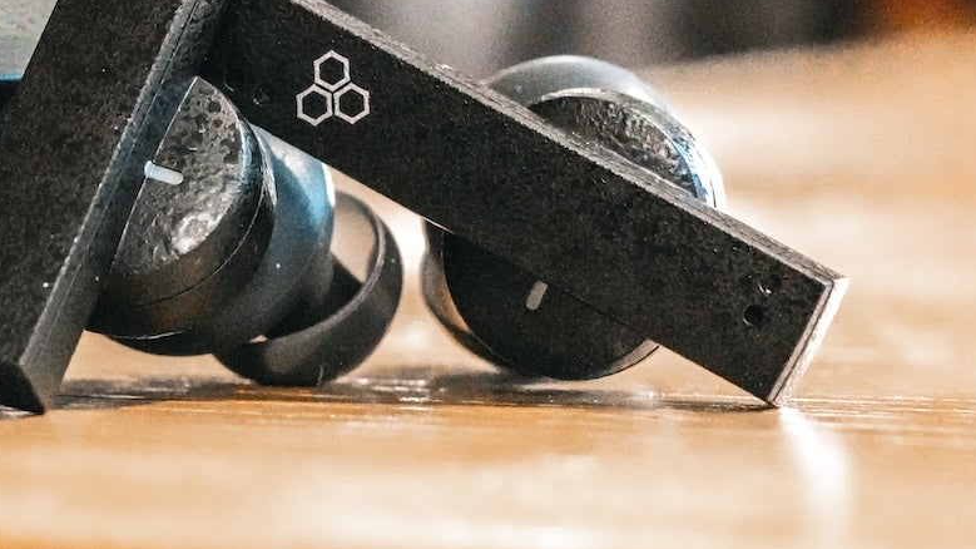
Q: will need to grip the earbud stem at column 520, row 188, how wide is it
A: Around 0.7 centimetres across.
Q: The earbud stem at column 520, row 188 — real length?
A: Around 3.4 centimetres, longest side.
Q: So how long's the silicone ear tip at column 336, row 321?
A: Around 1.1 centimetres, longest side.
